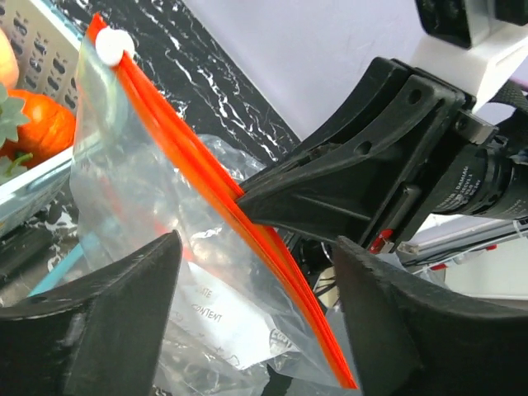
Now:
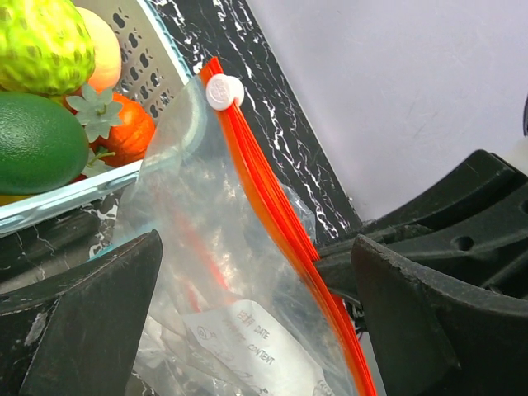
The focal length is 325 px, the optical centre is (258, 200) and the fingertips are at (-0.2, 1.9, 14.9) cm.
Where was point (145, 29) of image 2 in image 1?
[29, 10]
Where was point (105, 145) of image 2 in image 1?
[22, 149]
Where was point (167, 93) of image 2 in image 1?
[74, 76]
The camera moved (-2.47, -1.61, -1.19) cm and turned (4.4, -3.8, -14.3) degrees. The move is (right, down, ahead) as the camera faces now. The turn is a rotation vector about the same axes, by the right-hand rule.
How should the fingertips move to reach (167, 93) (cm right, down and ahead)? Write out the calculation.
Match in image 1: (74, 76)
Lens distortion: small
Corrected for the turn = (74, 76) rotated by (-4.4, 3.8, 14.3) degrees = (137, 71)
Shift in x = 137 - 167 = -30 px
Pixels from centre = 137 - 258 = -121 px
Depth = (focal length · move right - pixels from centre · move ahead) / shift = (325 · (-2.47) - (-121) · (-1.19)) / (-30) = (-802.75 - 143.99) / (-30) = -946.74 / (-30) = 31.6 cm
Right of the camera = (x - centre x) · depth / focal length = (167 - 258) · 31.6 / 325 = -8.8 cm
Down from the camera = (y - centre y) · depth / focal length = (93 - 200) · 31.6 / 325 = -10.4 cm
Offset = (right, down, depth) - fingertips = (-8.8, -10.4, 31.6) - (-0.2, 1.9, 14.9) = (-8.6, -12.3, 16.7) cm
If I closed now, would that point be between the fingertips? no
